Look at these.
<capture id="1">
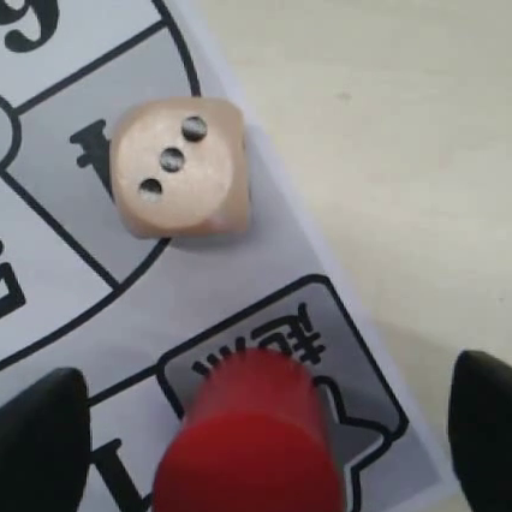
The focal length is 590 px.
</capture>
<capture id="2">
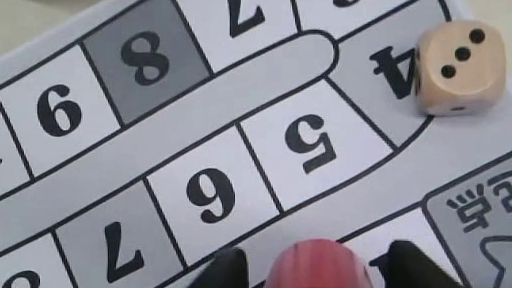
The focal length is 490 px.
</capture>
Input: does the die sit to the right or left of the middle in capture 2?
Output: Right.
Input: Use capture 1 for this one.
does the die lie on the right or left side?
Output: Left.
